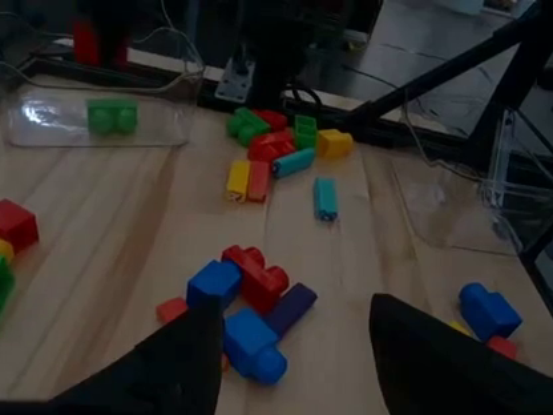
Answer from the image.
What is the Euclidean distance from the gripper fingertips to the red block at (4, 214)? Measure in centimetres.

The Euclidean distance from the gripper fingertips to the red block at (4, 214) is 37.3 centimetres.

Quick check: the blue brick at (255, 358) or the purple bar, which is closer to the claw?

The fingertips lie closer to one of the blue brick at (255, 358) and the purple bar: the blue brick.

